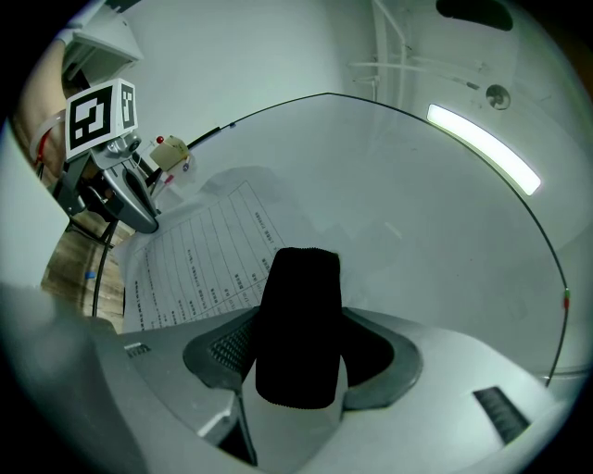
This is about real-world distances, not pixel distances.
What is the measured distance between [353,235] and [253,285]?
0.109 meters

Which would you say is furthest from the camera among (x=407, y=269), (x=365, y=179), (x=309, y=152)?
(x=309, y=152)

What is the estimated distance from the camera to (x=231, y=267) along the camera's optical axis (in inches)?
5.53

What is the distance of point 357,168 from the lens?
0.615 feet

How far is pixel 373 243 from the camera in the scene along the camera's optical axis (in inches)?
4.98

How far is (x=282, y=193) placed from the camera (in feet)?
0.605

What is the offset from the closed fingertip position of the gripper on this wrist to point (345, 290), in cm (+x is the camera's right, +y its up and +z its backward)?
(4.8, 0.8, -0.4)

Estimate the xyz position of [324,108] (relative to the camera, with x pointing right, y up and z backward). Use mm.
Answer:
(99, 451, -388)

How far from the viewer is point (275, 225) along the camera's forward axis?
0.158 m

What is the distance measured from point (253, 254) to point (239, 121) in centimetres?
69.2

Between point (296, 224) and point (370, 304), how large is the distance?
10.6 cm

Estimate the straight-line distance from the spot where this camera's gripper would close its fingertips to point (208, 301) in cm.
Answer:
8.8

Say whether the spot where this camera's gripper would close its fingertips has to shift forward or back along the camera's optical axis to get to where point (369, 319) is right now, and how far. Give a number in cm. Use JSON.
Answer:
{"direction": "back", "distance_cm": 3.4}

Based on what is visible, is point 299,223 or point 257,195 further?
point 257,195

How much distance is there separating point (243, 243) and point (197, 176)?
10.75 inches

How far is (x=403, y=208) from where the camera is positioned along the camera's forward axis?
14.0cm

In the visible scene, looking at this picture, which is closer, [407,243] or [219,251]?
[407,243]

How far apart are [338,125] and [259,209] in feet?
0.995

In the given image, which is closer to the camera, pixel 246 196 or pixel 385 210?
pixel 385 210

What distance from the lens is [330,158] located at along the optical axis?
21.0cm

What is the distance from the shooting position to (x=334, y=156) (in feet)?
0.694

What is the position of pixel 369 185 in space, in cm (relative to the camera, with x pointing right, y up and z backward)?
(9.5, 6.6, -16.6)

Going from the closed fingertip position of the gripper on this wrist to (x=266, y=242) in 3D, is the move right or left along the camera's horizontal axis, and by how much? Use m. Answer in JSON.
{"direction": "left", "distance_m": 0.026}

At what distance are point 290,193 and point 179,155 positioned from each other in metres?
0.613

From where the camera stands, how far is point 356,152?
0.691 feet

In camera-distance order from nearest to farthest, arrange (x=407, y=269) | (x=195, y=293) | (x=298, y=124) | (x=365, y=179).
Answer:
1. (x=407, y=269)
2. (x=195, y=293)
3. (x=365, y=179)
4. (x=298, y=124)

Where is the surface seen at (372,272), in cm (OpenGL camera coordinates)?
(6.7, -3.2, -11.3)
